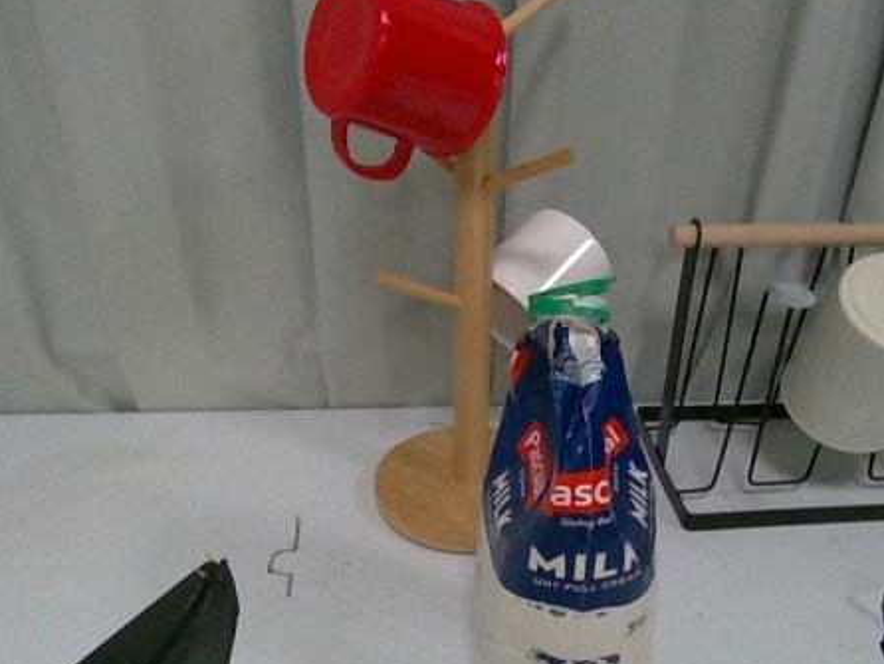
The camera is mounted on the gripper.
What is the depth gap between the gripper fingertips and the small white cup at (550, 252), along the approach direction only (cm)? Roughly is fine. The gripper's remaining advance to be level with the small white cup at (550, 252) is 37 centimetres.
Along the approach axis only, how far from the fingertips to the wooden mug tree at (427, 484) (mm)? Ignoring sideways offset, the wooden mug tree at (427, 484) is ahead of the fingertips along the approach axis by 344 millimetres.
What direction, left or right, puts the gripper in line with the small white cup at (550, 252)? Compared with the jaws, the small white cup at (550, 252) is off to the right.
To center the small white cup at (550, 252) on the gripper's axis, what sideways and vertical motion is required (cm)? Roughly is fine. The sideways and vertical offset from the gripper's axis to the small white cup at (550, 252) is 4 centimetres right and 9 centimetres down.
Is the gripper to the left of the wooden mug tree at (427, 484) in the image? No
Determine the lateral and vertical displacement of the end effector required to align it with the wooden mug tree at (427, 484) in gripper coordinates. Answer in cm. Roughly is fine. To line the gripper up with the wooden mug tree at (427, 484) in its own frame, it should move 4 centimetres left and 24 centimetres down.
